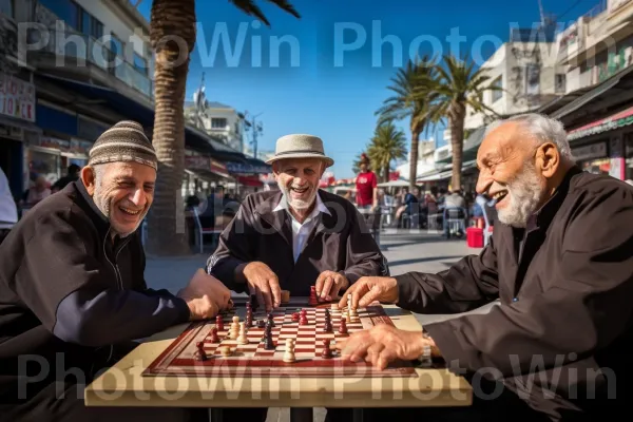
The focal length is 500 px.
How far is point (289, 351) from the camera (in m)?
1.585
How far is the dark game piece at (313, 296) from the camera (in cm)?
259.6
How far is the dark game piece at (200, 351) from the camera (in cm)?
160.7
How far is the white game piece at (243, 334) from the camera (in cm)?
182.1
